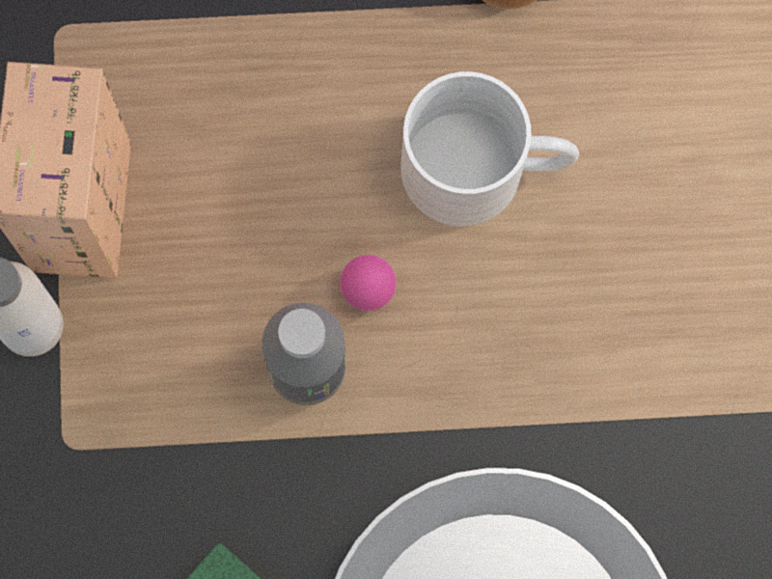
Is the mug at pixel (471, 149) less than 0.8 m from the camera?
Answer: No
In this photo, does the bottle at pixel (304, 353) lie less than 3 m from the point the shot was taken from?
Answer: Yes
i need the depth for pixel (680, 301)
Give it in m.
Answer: 1.35
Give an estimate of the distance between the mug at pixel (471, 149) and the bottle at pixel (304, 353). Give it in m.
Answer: 0.24
